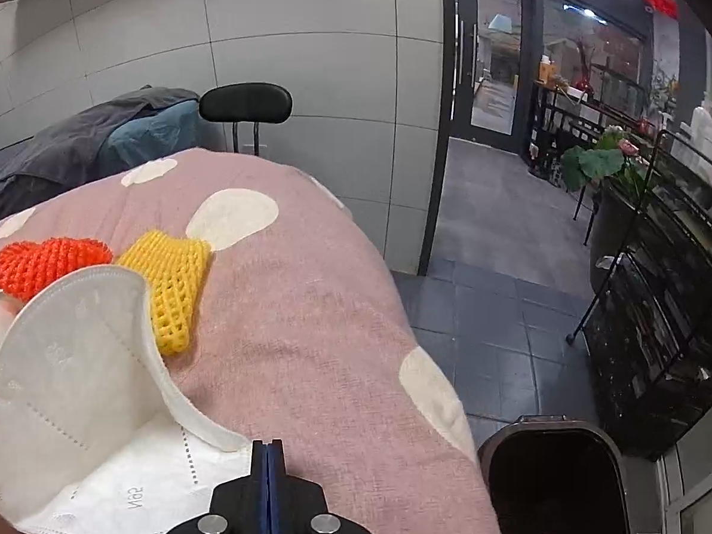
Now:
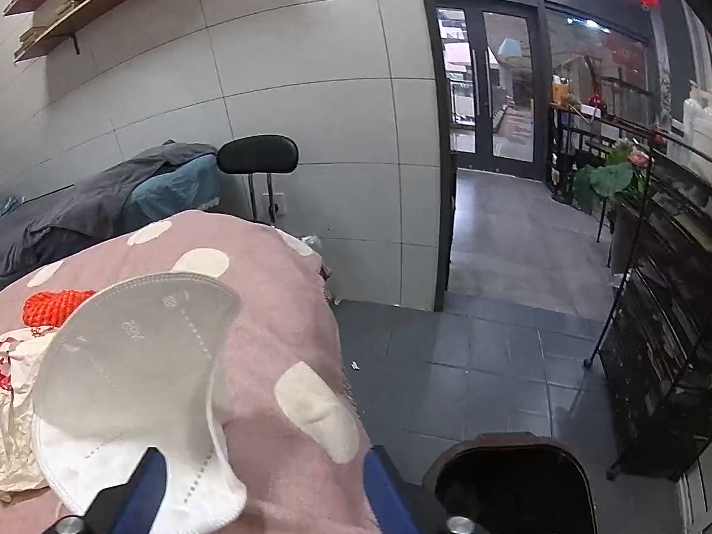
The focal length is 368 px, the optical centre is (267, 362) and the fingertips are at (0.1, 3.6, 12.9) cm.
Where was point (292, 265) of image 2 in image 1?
[347, 218]
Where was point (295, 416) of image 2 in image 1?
[435, 421]
